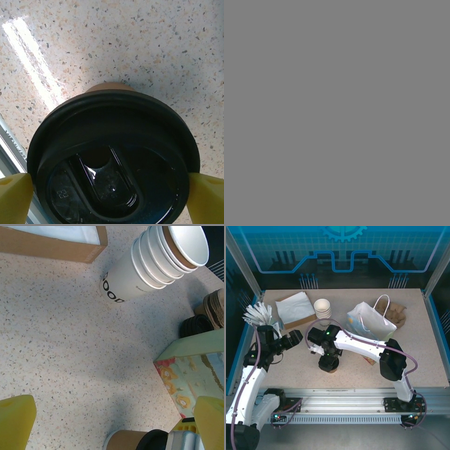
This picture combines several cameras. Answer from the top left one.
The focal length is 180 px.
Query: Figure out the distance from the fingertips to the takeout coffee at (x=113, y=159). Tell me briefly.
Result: The straight-line distance between the gripper tips and the takeout coffee at (x=113, y=159) is 0.020 metres.
